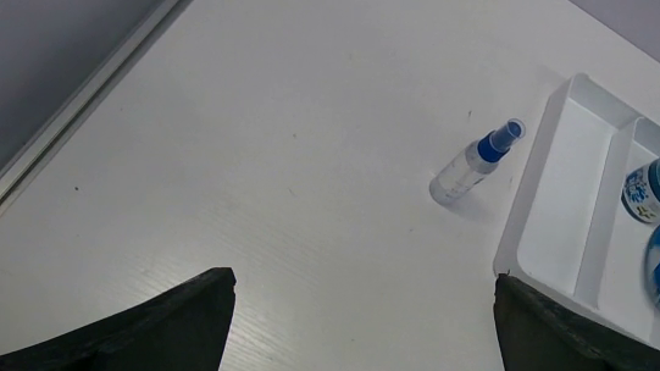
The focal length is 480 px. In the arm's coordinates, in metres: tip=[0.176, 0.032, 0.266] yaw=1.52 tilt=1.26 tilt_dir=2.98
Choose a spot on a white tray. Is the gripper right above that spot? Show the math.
White tray: pixel (571, 242)
Spot straight below the gripper: (263, 358)
Gap right in the image ≈ 0.310 m
Gap up in the image ≈ 0.134 m
Image right, in the arm's axes = (cos(yaw), sin(yaw)) = (cos(1.52), sin(1.52)) = (0.051, 0.999)
Image up, in the arm's axes = (-sin(yaw), cos(yaw)) = (-0.999, 0.051)
Move = gap right * image right + gap up * image up = 0.310 * (0.051, 0.999) + 0.134 * (-0.999, 0.051) = (-0.118, 0.317) m
New position = tip + move = (0.176, 0.032) + (-0.118, 0.317) = (0.058, 0.349) m
Length of the move = sqrt((-0.118)^2 + 0.317^2) = 0.338 m
Lined up (within 0.02 m)? 0.338 >= 0.02, so no
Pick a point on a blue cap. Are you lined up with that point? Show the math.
Blue cap: pixel (498, 142)
Spot straight below the gripper: (263, 358)
Gap right in the image ≈ 0.153 m
Gap up in the image ≈ 0.162 m
Image right, in the arm's axes = (cos(yaw), sin(yaw)) = (cos(1.52), sin(1.52)) = (0.051, 0.999)
Image up, in the arm's axes = (-sin(yaw), cos(yaw)) = (-0.999, 0.051)
Move = gap right * image right + gap up * image up = 0.153 * (0.051, 0.999) + 0.162 * (-0.999, 0.051) = (-0.154, 0.161) m
New position = tip + move = (0.176, 0.032) + (-0.154, 0.161) = (0.022, 0.193) m
Length of the move = sqrt((-0.154)^2 + 0.161^2) = 0.223 m
Lined up (within 0.02 m)? 0.223 >= 0.02, so no
